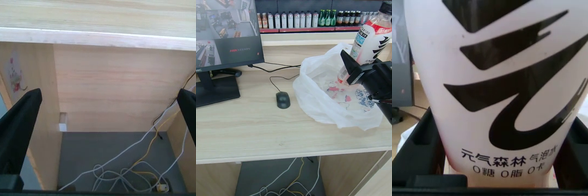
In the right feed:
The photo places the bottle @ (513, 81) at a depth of 5 cm.
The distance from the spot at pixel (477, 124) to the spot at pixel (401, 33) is 42 cm.
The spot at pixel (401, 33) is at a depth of 40 cm.
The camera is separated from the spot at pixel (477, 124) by 6 cm.
